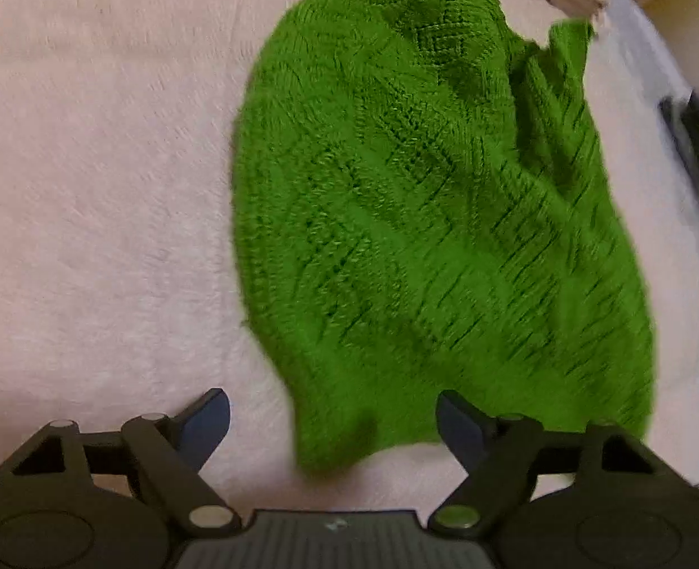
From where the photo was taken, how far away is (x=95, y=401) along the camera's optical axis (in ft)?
0.419

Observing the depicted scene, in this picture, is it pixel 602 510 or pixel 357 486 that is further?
pixel 357 486

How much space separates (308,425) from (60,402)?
0.099m

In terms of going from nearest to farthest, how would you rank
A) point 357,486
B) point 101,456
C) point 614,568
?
point 614,568, point 101,456, point 357,486

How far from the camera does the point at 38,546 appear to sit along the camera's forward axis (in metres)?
0.042

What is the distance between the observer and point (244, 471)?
0.481ft

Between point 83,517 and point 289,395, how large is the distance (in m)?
0.115

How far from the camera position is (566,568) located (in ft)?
0.145

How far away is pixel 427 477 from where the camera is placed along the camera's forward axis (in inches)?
7.10

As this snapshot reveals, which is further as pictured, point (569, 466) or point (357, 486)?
point (357, 486)

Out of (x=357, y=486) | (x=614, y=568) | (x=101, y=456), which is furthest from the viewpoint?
(x=357, y=486)

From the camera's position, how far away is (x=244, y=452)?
0.488 feet

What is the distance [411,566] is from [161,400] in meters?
0.118

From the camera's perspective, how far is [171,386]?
0.468ft

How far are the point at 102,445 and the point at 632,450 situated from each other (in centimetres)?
12.0

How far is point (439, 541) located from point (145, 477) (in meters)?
0.057

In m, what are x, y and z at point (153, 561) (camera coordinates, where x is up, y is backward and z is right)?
(-0.040, -0.046, -0.029)

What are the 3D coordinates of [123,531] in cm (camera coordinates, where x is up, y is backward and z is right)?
(-3.9, -5.1, -3.6)

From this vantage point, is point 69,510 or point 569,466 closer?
point 69,510

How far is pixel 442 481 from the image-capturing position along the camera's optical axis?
183 mm

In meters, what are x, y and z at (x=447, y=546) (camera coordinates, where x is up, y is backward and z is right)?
(-0.040, -0.054, 0.015)

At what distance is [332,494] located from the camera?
6.30 inches
